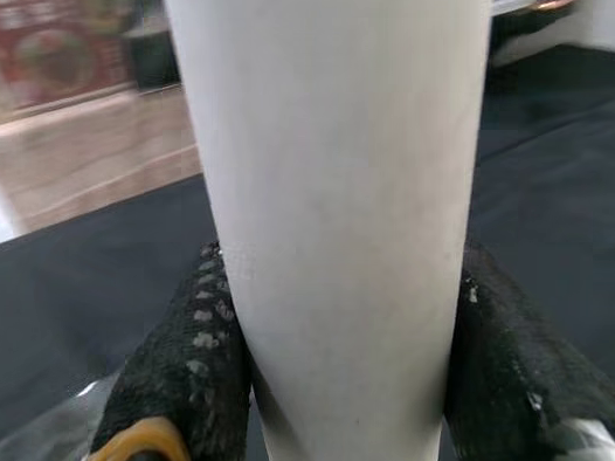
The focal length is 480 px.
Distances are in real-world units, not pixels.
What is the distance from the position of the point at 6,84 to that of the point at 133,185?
0.732 ft

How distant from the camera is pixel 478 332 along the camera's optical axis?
6.8 centimetres

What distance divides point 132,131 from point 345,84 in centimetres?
72.6

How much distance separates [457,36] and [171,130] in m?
0.75

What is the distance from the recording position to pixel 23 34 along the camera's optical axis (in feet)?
1.91

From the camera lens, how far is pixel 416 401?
0.07 meters

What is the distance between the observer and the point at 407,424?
0.234ft

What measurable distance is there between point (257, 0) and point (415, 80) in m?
0.02

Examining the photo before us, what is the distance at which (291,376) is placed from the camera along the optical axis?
0.07 metres

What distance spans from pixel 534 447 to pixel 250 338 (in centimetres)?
3.8

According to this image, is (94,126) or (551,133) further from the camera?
(94,126)

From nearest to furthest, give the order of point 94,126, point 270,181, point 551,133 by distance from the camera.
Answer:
1. point 270,181
2. point 551,133
3. point 94,126

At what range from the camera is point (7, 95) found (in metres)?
0.60

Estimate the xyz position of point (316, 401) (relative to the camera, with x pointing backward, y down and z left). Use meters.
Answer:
(-0.067, 0.024, -0.001)

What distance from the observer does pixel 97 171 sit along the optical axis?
0.71 meters

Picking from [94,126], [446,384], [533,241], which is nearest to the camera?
[446,384]

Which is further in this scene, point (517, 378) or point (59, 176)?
point (59, 176)

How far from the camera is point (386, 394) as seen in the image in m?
0.07

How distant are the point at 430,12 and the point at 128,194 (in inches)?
30.33

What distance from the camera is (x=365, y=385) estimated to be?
0.212ft

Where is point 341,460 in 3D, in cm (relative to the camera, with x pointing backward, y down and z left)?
(-7.3, 3.5, -0.5)

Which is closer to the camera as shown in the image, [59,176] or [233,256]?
[233,256]

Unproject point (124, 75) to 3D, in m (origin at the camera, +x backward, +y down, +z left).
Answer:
(-0.665, -0.222, 0.262)
